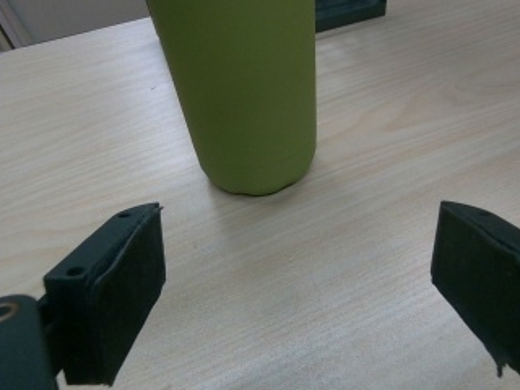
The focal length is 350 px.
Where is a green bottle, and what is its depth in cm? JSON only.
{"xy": [241, 90], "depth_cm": 15.4}
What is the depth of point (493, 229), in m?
0.08
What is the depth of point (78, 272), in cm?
6.7
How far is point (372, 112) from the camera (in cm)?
24.7
